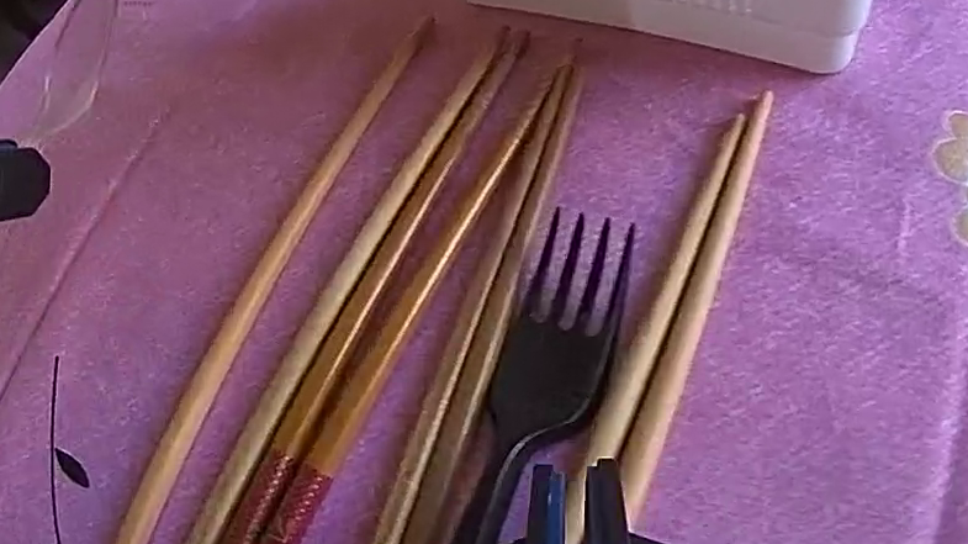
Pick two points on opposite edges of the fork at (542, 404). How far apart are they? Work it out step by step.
Physical size ≈ 2.5 cm
Edge pixels: (489, 386), (589, 421)
Apparent size = √((589 − 489)² + (421 − 386)²) = 106 px
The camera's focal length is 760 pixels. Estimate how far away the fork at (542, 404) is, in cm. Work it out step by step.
Distance from the camera = focal length × physical size ÷ apparent size = 760 × 2.5 ÷ 106 = 17.9 cm
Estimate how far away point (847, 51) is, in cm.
19.4
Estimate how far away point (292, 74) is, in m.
0.247
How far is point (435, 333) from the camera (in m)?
0.187
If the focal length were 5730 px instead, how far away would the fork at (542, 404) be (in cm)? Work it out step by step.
Distance from the camera = focal length × physical size ÷ apparent size = 5730 × 2.5 ÷ 106 = 135.1 cm
